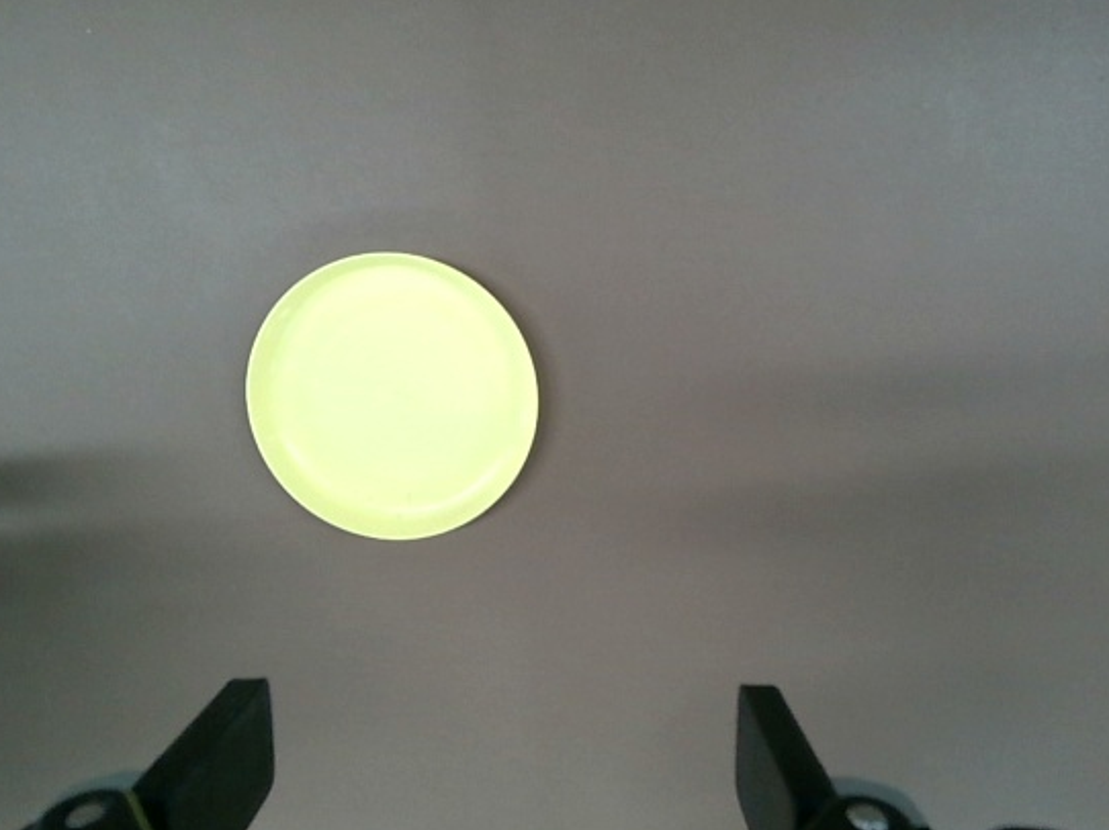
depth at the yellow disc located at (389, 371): 0.517m
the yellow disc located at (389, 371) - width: 0.190m
